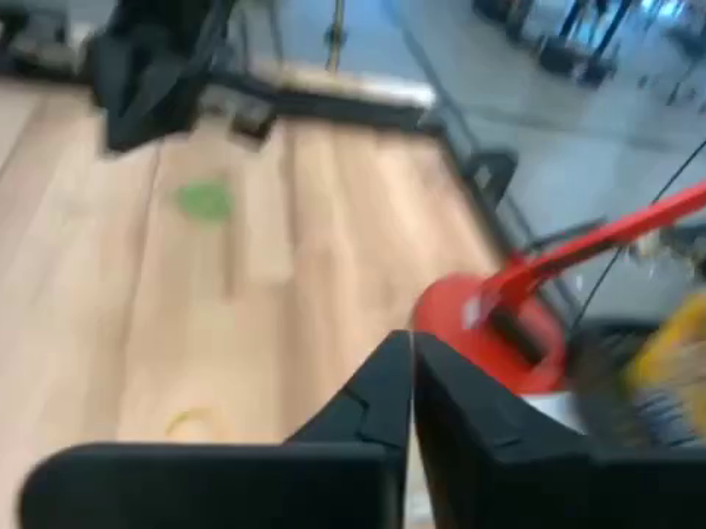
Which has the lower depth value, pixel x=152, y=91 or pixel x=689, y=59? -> pixel x=152, y=91
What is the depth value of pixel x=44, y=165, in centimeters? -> 48.7 centimeters
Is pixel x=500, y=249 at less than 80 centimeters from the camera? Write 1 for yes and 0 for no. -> 1
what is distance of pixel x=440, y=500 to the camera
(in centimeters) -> 7.8 centimeters
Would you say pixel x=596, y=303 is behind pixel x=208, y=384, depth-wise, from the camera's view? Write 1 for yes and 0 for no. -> 1
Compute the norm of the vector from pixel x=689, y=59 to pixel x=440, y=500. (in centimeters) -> 583.4 centimeters
